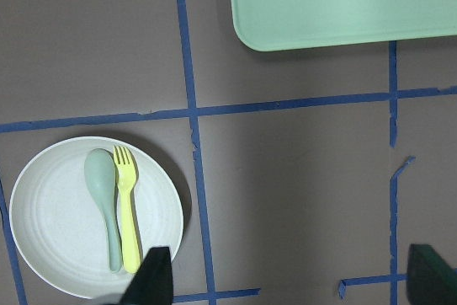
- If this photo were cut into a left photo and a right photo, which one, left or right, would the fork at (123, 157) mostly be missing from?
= right
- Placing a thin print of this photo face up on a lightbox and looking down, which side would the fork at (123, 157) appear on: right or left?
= left
